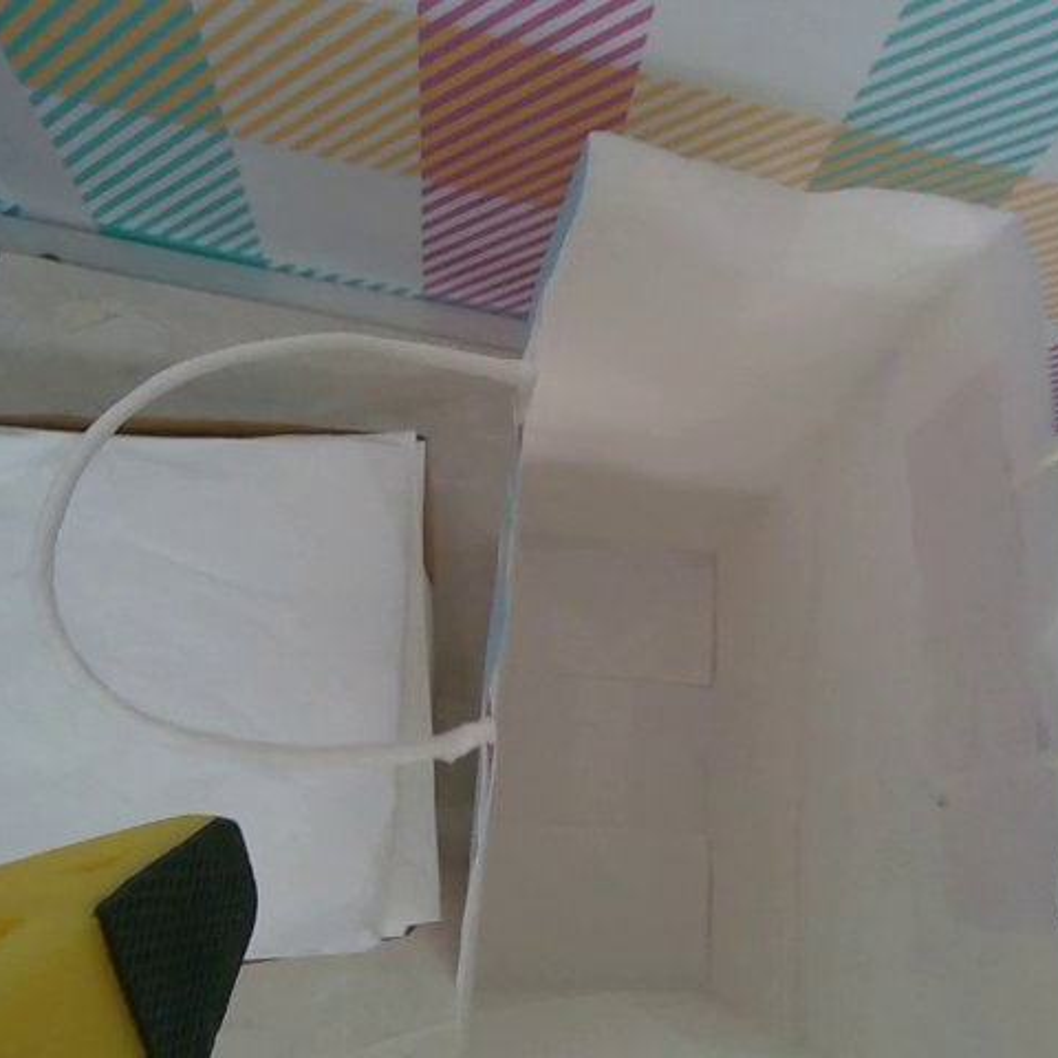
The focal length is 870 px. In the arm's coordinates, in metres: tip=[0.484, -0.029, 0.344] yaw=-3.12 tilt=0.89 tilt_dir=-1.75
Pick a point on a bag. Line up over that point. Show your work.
Bag: at (840, 554)
Where the gripper would land: (476, 898)
Error right in the picture ≈ 0.104 m
Error up in the picture ≈ 0.106 m
Picture right, in the arm's axes = (cos(yaw), sin(yaw)) = (cos(-3.12), sin(-3.12)) = (-1.000, -0.022)
Picture up, in the arm's axes = (-sin(yaw), cos(yaw)) = (0.022, -1.000)
Move = error right * picture right + error up * picture up = 0.104 * (-1.000, -0.022) + 0.106 * (0.022, -1.000) = (-0.102, -0.108) m
Goal = tip + move = (0.484, -0.029) + (-0.102, -0.108) = (0.382, -0.137) m
Length of the move = sqrt((-0.102)^2 + (-0.108)^2) = 0.149 m
Lined up before moving (within 0.02 m)? 0.149 >= 0.02, so no
